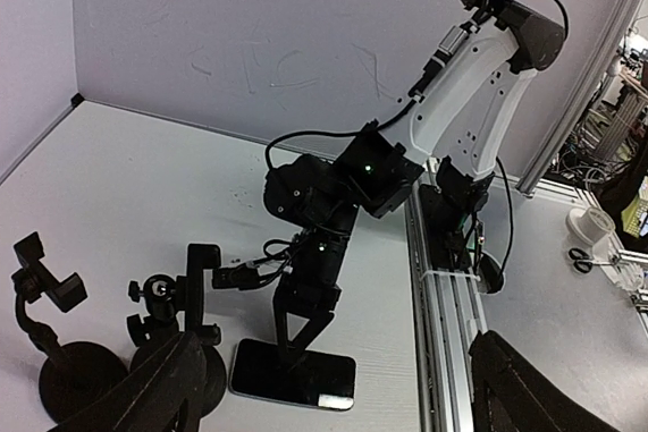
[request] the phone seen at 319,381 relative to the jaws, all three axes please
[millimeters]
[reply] Looks like 20 millimeters left, 327 millimeters down and 195 millimeters forward.
